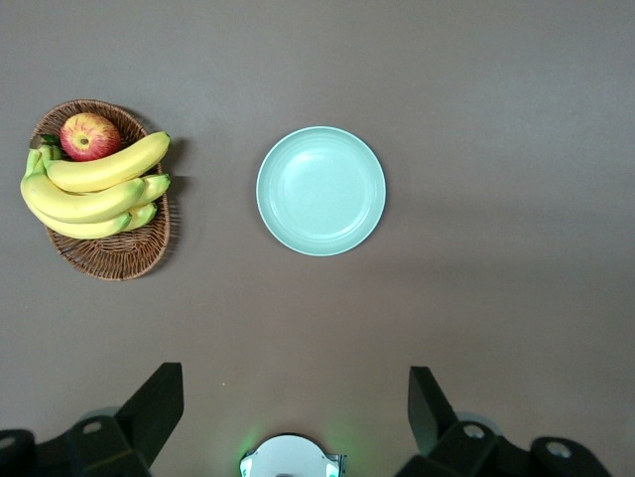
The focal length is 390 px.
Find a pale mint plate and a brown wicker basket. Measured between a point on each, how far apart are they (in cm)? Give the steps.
Pale mint plate: pixel (319, 191), depth ≈ 61.0 cm
Brown wicker basket: pixel (109, 258), depth ≈ 63.6 cm
Difference in the image plane ≈ 36.6 cm
Depth difference = 63.6 - 61.0 = 2.6 cm
Straight-line distance = sqrt(difference in the image plane^2 + depth difference^2) = sqrt(36.6^2 + 2.6^2) = 36.7 cm
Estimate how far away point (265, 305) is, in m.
0.663
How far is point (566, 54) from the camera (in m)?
0.559
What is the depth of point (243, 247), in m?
0.640
